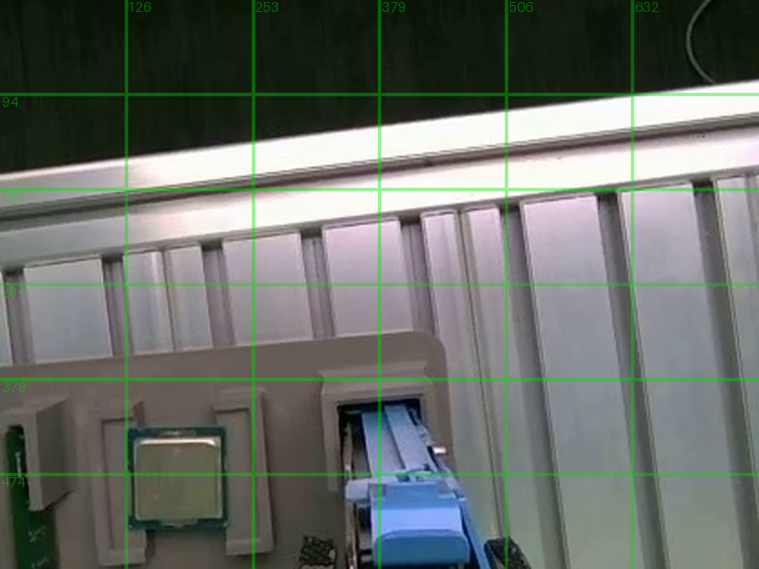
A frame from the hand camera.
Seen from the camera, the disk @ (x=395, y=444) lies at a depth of 19.6 cm.
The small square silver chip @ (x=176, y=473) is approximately 3.6 cm in width.
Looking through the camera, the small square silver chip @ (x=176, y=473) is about 25.8 cm away.
